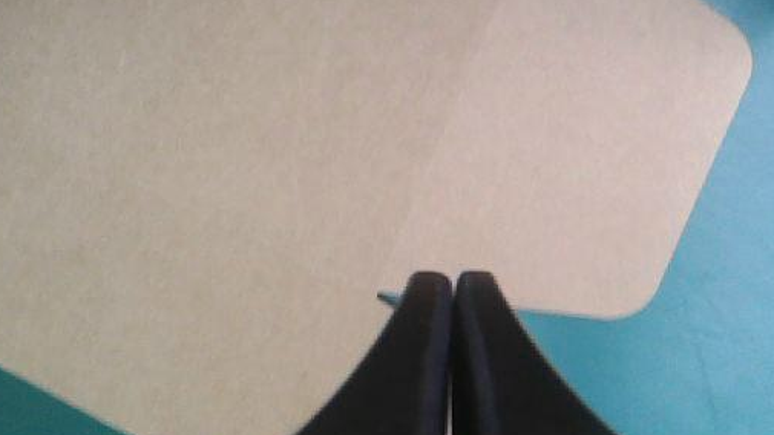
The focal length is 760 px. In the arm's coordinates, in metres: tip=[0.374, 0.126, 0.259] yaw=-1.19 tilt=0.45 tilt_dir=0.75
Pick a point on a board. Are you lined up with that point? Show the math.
Board: at (184, 72)
Spot straight below the gripper: (520, 237)
Offset right in the image ≈ -0.142 m
Offset up in the image ≈ 0.064 m
Image right, in the arm's axes = (cos(yaw), sin(yaw)) = (cos(-1.19), sin(-1.19)) = (0.372, -0.928)
Image up, in the arm's axes = (-sin(yaw), cos(yaw)) = (0.928, 0.372)
Move = offset right × image right + offset up × image up = -0.142 × (0.372, -0.928) + 0.064 × (0.928, 0.372) = (0.007, 0.156) m
New position = tip + move = (0.374, 0.126) + (0.007, 0.156) = (0.381, 0.282) m
Length of the move = √(0.007² + 0.156²) = 0.156 m
Lined up (within 0.02 m)? 0.156 ≥ 0.02, so no
